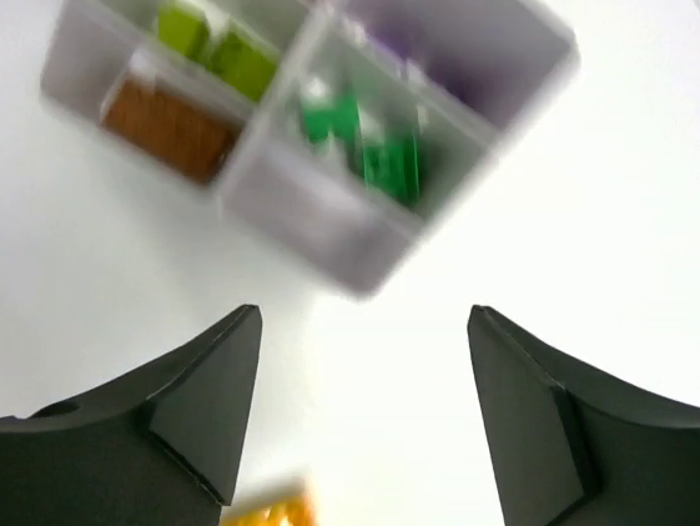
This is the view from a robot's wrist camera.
In the left-right direction, the green lego near (182, 29) is displaced from the claw by 0.099 m left.
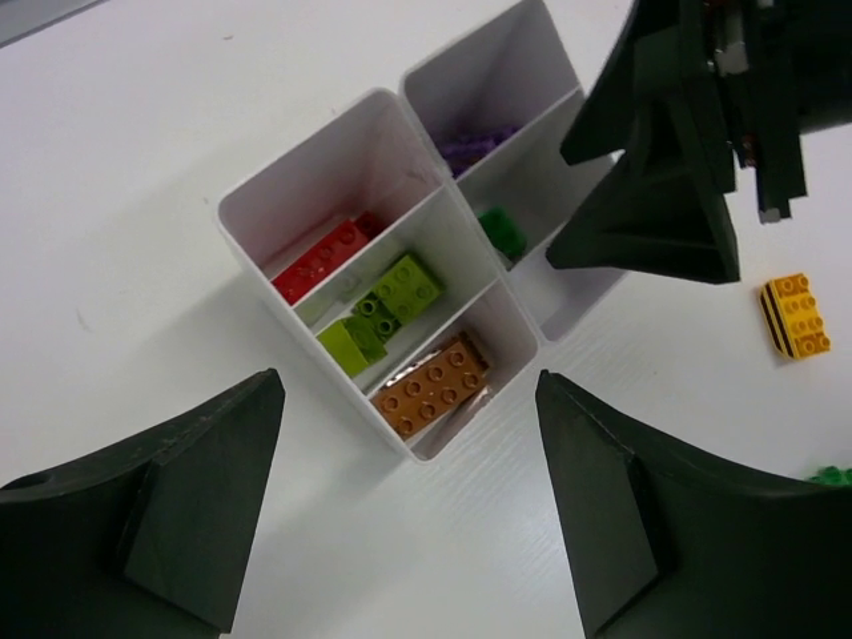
In the left-right direction, the block near (788, 305) is displaced from the claw by 0.277 m right.
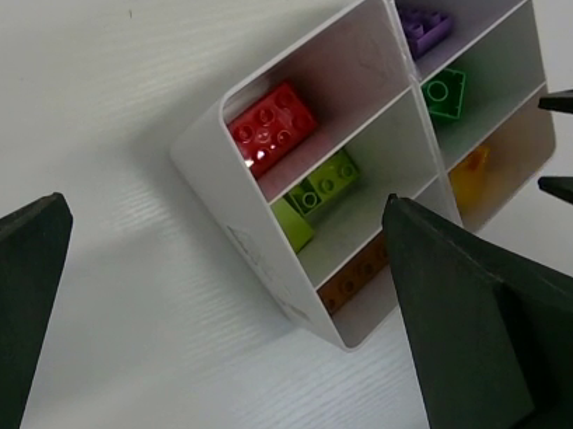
In the left-right direction, the lime-green lego near (297, 225) is displaced from the claw by 0.036 m right.
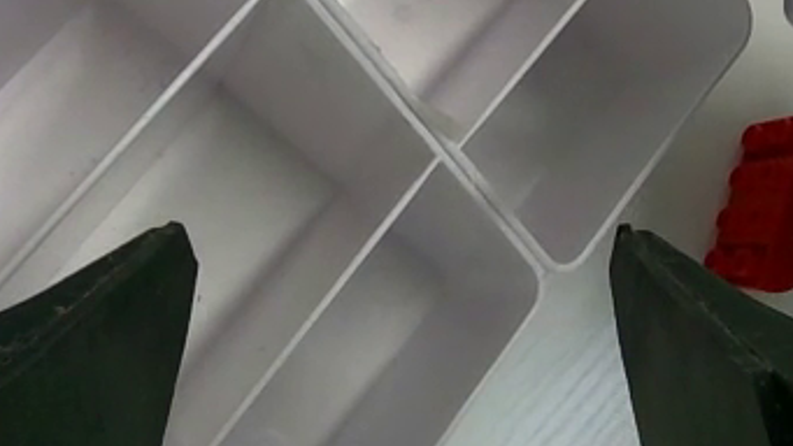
In the left-right direction, the red lego near (784, 182) is displaced from the claw by 0.123 m right.
